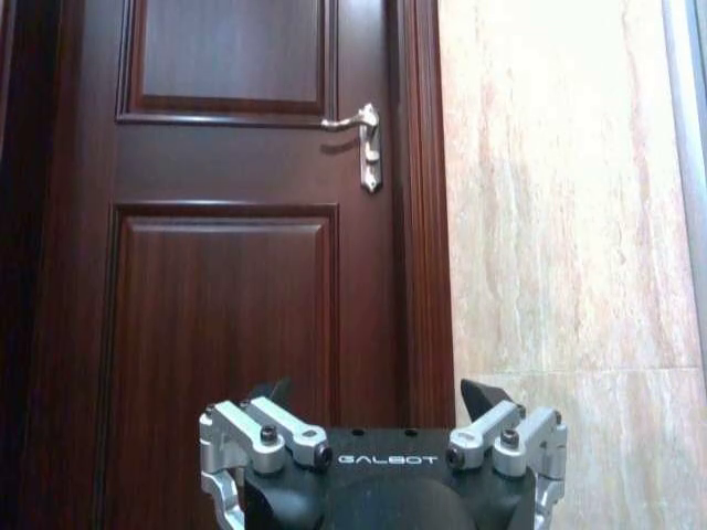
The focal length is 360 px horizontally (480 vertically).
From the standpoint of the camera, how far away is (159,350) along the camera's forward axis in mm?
685

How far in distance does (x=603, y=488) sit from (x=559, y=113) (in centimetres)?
53.8

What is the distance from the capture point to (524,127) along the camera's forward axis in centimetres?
71.4

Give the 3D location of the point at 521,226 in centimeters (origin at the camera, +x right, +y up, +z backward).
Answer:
(30.5, 6.3, -68.7)

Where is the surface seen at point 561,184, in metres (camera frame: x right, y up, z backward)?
(0.393, 0.127, -0.708)

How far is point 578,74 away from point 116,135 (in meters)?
0.949

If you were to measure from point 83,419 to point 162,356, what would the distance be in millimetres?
158

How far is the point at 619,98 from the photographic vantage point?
746mm

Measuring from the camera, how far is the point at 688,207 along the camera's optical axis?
723 millimetres

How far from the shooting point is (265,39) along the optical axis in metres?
0.782

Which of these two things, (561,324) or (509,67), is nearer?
(561,324)

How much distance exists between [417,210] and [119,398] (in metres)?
0.612

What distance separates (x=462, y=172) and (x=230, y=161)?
46.7cm

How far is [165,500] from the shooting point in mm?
660

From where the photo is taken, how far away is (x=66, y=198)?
69.4 centimetres

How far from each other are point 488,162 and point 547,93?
0.580 feet

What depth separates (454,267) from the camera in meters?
0.663

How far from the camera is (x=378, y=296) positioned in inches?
29.15

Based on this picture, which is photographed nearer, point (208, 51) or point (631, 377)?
point (631, 377)

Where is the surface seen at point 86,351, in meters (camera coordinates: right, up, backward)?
(-0.516, -0.114, -0.669)

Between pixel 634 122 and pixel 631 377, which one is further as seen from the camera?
pixel 634 122
